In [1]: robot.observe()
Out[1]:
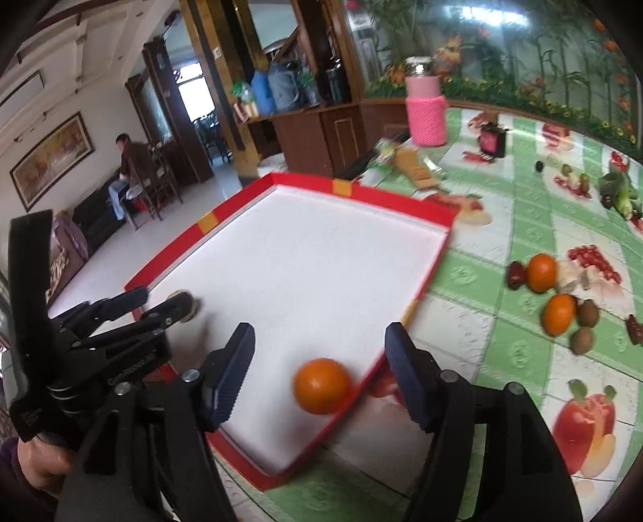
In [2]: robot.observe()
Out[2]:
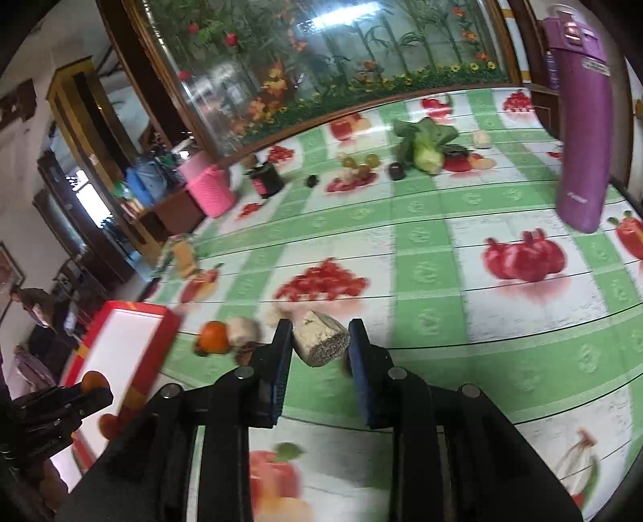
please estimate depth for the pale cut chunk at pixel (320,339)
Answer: Roughly 107mm.
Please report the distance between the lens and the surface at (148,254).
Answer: Roughly 1987mm.
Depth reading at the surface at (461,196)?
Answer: Roughly 244mm.
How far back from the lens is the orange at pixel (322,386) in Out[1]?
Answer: Roughly 123mm.
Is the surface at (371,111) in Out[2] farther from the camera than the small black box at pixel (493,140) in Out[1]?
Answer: Yep.
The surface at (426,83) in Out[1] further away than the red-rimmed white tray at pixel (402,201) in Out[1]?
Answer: Yep.
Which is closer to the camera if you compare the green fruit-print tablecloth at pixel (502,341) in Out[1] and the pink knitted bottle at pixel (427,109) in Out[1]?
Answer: The green fruit-print tablecloth.
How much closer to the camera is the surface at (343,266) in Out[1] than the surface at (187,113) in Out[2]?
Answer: 897mm.
